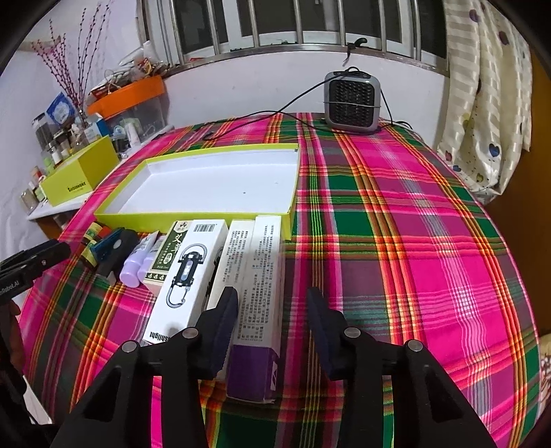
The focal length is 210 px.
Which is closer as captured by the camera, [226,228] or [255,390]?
[255,390]

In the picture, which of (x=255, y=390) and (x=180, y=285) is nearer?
(x=255, y=390)

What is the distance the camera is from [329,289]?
0.163 meters

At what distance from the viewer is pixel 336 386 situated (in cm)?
11.0

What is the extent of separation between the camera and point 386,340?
12.6cm

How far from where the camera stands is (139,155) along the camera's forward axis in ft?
1.516

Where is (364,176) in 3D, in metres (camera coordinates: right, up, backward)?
(0.125, 0.084, -0.267)

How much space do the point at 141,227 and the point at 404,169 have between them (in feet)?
1.267

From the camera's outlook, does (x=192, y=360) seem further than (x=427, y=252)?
No

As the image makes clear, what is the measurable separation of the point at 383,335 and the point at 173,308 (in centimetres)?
14.6

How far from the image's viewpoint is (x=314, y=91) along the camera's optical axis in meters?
0.574

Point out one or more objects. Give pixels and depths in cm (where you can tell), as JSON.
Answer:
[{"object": "shallow yellow-green tray", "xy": [193, 216]}, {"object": "curtain", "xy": [482, 97]}, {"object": "white-and-purple box", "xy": [258, 310], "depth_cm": 12.0}, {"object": "green box", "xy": [171, 253]}, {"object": "white flashlight box", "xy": [188, 279], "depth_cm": 13.1}, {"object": "grey fan heater", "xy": [351, 102], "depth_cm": 34.6}]

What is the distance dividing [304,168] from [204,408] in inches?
11.82

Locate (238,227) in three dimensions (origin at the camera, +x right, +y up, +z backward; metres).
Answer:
(-0.030, 0.008, -0.175)

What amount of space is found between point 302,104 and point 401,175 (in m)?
0.504

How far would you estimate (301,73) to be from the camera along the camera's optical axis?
0.534m

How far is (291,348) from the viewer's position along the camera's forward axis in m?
0.133

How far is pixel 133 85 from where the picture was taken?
16.28 inches
